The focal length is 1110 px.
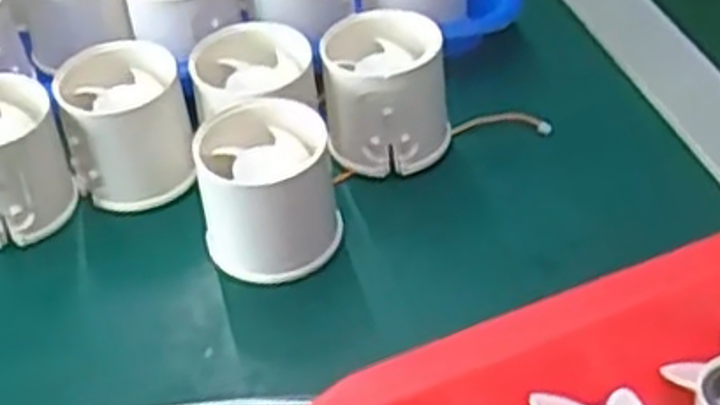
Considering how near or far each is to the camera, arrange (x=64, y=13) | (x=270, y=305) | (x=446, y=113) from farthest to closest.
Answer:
(x=64, y=13) → (x=446, y=113) → (x=270, y=305)

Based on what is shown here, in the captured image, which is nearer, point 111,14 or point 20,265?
point 20,265

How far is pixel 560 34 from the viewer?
20.73 inches

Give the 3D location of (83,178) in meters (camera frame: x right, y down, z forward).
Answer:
(-0.121, -0.010, 0.485)

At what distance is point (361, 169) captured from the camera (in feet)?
1.586

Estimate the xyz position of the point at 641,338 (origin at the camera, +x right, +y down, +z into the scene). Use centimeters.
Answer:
(7.5, 3.7, 29.6)

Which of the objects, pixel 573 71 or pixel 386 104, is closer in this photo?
pixel 386 104

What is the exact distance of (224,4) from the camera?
0.511 metres

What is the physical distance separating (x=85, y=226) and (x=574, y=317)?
0.252m

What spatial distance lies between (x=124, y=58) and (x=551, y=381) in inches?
10.52

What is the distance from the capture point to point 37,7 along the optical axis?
53.7 centimetres

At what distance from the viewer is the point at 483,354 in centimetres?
28.7

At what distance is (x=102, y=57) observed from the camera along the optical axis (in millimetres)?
479

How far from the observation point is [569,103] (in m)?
0.507

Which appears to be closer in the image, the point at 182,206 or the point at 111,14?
the point at 182,206

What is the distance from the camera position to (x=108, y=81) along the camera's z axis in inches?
18.95

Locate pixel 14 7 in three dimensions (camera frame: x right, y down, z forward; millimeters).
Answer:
(-166, -93, 534)

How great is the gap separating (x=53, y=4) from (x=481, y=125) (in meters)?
0.213

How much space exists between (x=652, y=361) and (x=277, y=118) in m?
0.201

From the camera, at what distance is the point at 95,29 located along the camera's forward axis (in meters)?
0.538

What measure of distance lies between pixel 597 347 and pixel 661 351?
0.018 metres

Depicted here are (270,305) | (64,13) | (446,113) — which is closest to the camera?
(270,305)

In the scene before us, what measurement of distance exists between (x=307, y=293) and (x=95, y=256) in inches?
3.81
